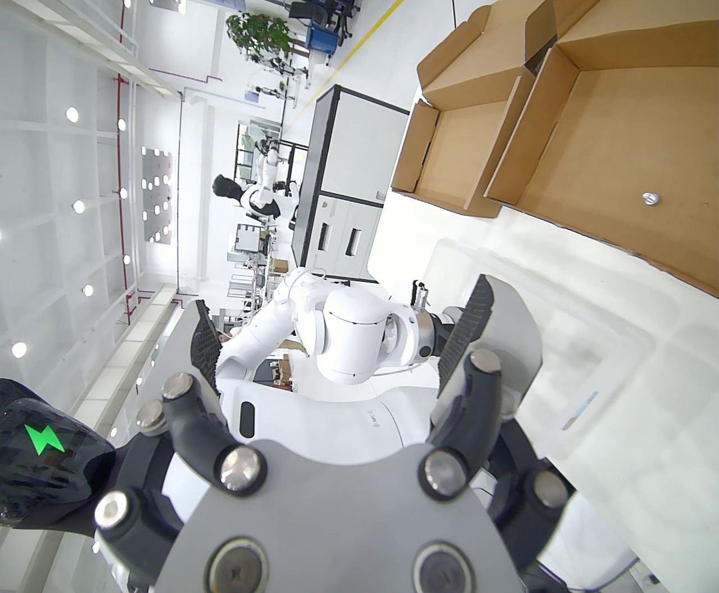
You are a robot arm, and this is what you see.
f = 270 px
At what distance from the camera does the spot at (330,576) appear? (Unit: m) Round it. About 0.04 m
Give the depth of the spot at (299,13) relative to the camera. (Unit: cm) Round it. About 367 cm
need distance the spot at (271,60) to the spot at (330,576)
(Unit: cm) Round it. About 583 cm
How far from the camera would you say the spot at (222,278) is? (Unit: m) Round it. About 5.75 m
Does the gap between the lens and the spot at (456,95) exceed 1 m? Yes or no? No
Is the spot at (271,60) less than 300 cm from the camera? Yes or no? No
